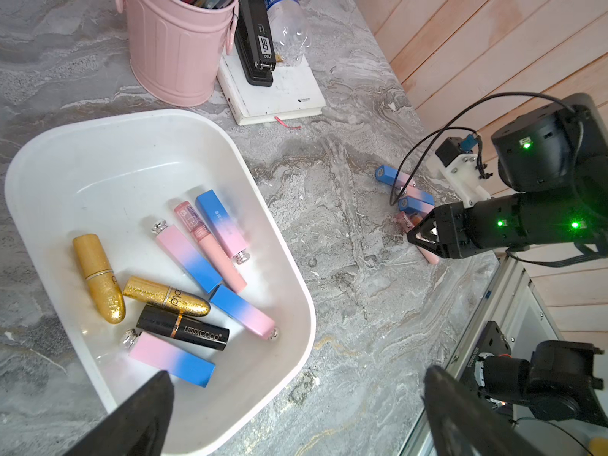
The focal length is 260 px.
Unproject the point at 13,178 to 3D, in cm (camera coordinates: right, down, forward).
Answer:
(-18.8, -3.0, 16.1)

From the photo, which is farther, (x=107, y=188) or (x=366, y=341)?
(x=366, y=341)

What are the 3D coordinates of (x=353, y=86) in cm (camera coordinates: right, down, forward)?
(9.1, -24.3, 47.4)

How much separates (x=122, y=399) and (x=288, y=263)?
0.570ft

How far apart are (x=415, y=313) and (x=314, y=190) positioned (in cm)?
24.1

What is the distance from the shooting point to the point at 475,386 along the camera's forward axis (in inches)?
16.44

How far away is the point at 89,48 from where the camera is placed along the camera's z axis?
0.267 m

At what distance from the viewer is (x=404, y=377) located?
35.9cm

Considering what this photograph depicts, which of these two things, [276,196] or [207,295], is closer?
[207,295]

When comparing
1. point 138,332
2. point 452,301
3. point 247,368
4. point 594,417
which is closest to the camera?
point 138,332

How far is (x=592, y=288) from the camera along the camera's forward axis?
0.551 metres

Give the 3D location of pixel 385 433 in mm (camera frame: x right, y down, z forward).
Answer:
(103, 245, 321)

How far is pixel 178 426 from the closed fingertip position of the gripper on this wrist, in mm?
166

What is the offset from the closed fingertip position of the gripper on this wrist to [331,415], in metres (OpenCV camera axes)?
(0.034, 0.152, 0.199)

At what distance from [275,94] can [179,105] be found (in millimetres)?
125

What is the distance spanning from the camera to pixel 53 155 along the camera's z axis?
18.5 centimetres

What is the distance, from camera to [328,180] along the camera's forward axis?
1.259 feet

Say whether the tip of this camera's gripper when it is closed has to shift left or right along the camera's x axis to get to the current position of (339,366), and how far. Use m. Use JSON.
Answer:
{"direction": "right", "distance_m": 0.046}

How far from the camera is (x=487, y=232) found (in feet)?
1.008

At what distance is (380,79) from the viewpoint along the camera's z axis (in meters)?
0.524

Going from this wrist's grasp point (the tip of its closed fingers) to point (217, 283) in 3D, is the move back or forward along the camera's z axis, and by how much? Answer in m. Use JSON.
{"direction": "forward", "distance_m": 0.153}

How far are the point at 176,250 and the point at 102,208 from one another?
7.9 cm

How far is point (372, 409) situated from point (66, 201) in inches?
15.49

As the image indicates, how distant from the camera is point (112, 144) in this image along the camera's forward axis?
0.699ft

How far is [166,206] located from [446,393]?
27.0 centimetres

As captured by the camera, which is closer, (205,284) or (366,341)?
(205,284)

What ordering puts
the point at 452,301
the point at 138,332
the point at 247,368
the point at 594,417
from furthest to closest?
1. the point at 452,301
2. the point at 594,417
3. the point at 247,368
4. the point at 138,332
